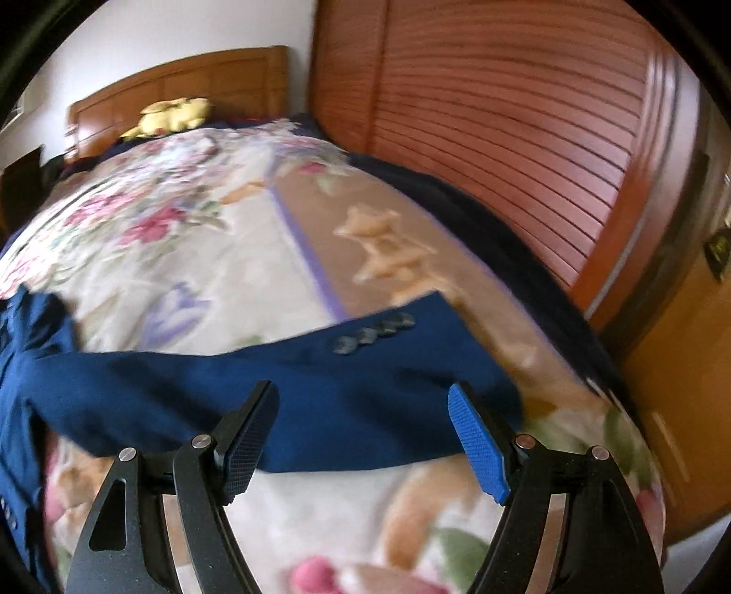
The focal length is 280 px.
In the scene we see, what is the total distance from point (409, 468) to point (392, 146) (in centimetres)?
60.1

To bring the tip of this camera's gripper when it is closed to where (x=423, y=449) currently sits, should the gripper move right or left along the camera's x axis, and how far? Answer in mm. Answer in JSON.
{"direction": "right", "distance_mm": 32}

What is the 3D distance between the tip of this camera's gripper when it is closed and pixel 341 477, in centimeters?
6.1

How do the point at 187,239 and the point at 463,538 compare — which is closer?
the point at 463,538

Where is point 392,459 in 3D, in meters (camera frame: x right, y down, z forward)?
(0.016, 0.080, 0.138)

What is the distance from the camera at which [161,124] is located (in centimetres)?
81.9

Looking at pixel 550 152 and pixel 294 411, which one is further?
pixel 550 152

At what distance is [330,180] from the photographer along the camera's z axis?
373 mm

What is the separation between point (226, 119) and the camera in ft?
3.482

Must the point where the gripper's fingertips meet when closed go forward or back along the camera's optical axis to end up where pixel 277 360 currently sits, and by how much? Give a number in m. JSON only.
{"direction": "forward", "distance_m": 0.054}

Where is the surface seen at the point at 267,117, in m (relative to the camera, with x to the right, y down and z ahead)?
(-0.512, -1.031, 1.179)

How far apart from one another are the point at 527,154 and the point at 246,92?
147.1cm

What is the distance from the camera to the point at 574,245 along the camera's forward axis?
0.807ft

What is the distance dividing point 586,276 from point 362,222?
0.260 m

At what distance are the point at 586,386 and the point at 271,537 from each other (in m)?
0.245

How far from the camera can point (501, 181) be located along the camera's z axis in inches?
12.55

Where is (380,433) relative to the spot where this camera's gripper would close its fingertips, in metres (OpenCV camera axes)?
(0.008, 0.030, 0.014)

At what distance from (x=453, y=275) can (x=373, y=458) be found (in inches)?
6.87

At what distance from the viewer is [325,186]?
1.181 feet

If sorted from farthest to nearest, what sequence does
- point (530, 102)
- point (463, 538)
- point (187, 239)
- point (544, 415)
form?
point (187, 239) > point (530, 102) > point (544, 415) > point (463, 538)

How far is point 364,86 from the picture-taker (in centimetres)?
56.8

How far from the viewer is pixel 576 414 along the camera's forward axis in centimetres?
15.1

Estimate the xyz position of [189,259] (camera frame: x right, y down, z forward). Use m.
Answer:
(-0.216, -0.065, 0.299)

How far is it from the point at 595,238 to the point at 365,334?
26.5 centimetres

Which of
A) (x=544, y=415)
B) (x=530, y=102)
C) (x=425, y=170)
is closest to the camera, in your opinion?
(x=544, y=415)

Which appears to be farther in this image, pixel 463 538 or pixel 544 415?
pixel 544 415

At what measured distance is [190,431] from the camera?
14.2 centimetres
